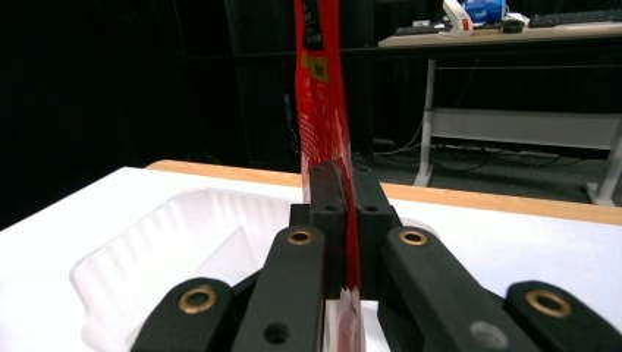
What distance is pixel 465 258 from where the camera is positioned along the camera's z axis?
1.002ft

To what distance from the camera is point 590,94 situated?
1.34 m

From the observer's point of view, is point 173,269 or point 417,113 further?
point 417,113

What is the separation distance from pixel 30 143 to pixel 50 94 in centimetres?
16.1

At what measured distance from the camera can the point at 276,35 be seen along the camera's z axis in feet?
4.73

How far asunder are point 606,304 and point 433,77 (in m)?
1.35

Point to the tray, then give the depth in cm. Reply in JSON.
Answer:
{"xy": [167, 250], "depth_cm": 28.7}

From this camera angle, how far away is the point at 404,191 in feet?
1.46

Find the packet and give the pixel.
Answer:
(320, 110)

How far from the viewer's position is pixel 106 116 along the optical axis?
1.14 m

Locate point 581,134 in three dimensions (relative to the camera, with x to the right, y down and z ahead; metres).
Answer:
(1.160, -0.178, 1.354)

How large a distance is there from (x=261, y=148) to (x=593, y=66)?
1.48 m

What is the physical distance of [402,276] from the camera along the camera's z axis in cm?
6.3

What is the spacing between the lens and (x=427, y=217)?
36.7cm

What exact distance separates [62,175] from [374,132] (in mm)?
1536

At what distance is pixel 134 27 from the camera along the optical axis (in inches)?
46.23

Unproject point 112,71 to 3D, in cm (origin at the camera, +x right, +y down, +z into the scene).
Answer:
(-71.1, -37.5, 113.5)

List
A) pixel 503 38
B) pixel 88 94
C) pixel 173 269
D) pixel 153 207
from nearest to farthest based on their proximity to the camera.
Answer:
1. pixel 173 269
2. pixel 153 207
3. pixel 503 38
4. pixel 88 94
